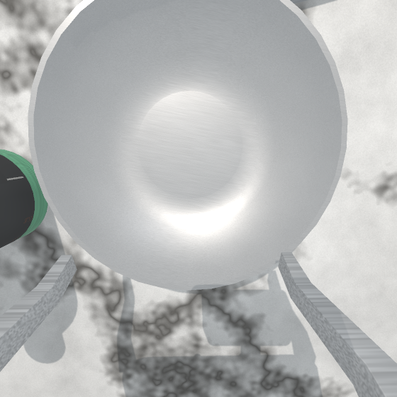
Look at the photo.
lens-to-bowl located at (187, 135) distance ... 16.6 cm
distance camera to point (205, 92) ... 16.1 cm
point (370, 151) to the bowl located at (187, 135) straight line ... 12.9 cm
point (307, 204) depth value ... 14.7 cm
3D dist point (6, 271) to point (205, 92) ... 20.1 cm
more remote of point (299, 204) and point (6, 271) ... Point (6, 271)
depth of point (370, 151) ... 17.2 cm
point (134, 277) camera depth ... 14.8 cm
